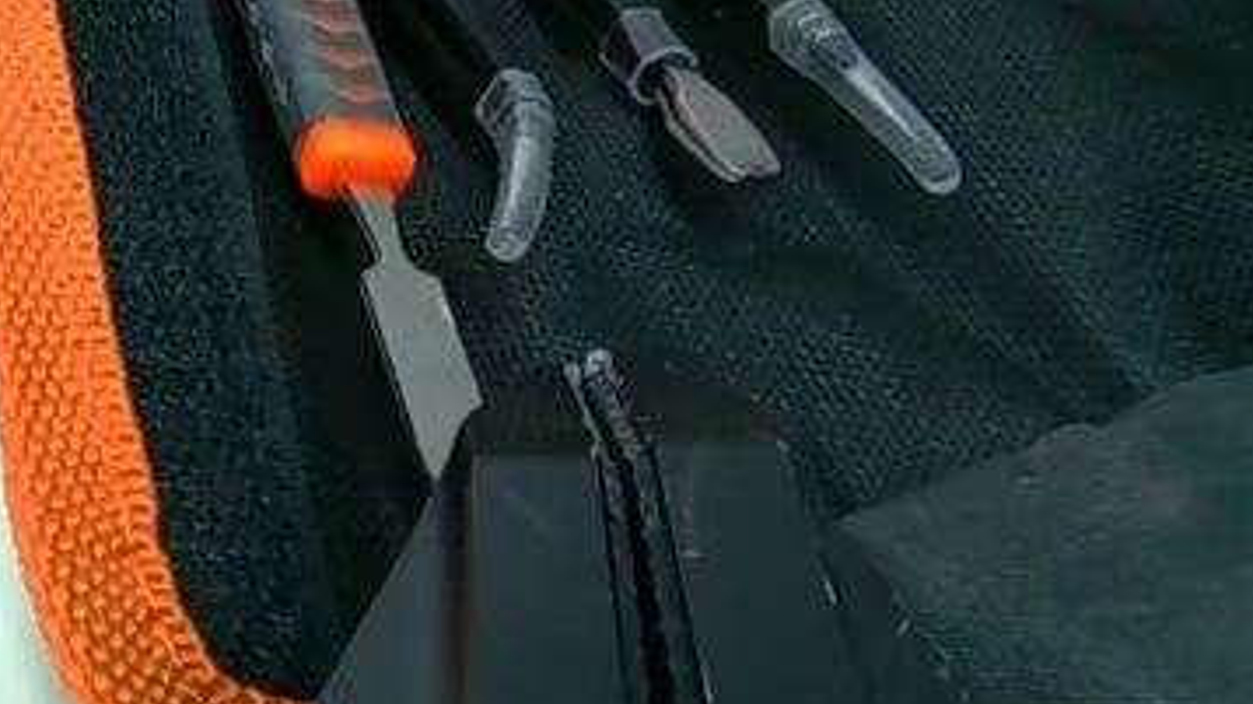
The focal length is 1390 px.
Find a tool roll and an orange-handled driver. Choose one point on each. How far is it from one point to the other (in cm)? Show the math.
Tool roll: at (1086, 387), depth ≈ 11.6 cm
Orange-handled driver: at (323, 82), depth ≈ 12.5 cm
Difference in the image plane ≈ 7.0 cm
Depth difference = 12.5 − 11.6 = 0.9 cm
Total distance = √(difference in the image plane² + depth difference²) = √(7.0² + 0.9²) = 7.1 cm
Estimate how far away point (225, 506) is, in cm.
9.5
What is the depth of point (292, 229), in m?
0.118
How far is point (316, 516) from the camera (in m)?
0.097
